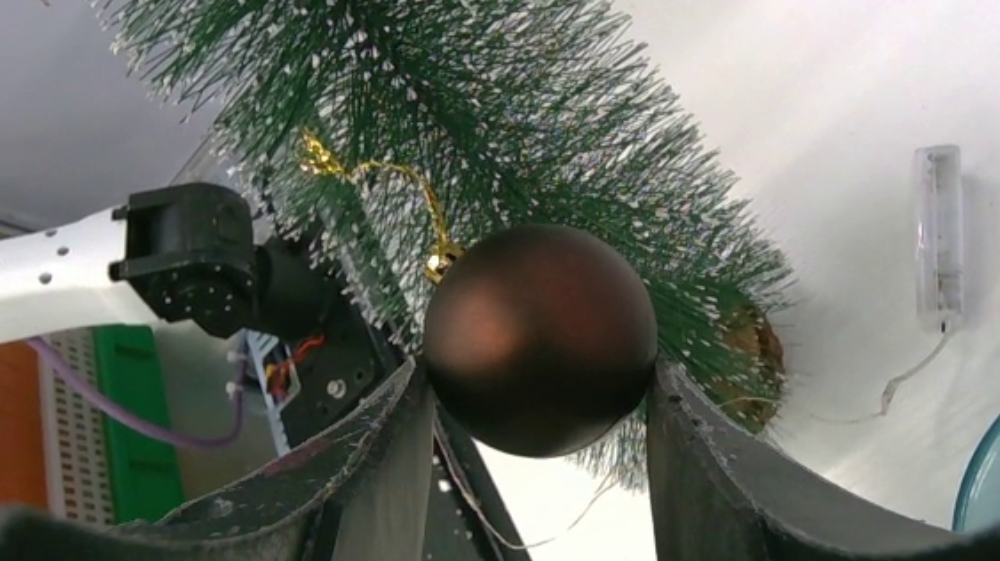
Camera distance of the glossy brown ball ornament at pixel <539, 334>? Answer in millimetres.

127 millimetres.

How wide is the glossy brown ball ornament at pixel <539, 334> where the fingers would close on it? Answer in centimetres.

4.5 centimetres

